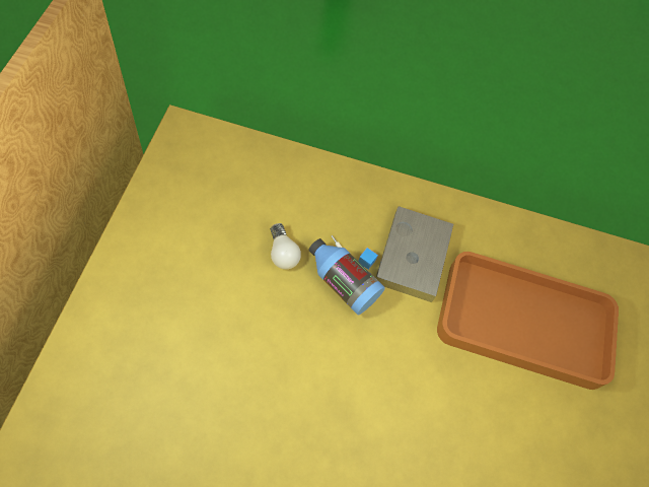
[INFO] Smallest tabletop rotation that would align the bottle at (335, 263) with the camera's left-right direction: 47°
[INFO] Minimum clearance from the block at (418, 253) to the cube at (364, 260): 0.9 cm
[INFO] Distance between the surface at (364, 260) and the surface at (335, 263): 7.7 cm
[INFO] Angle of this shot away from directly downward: 28°
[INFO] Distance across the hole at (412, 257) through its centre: 2.3 cm
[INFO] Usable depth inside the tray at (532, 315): 2.9 cm
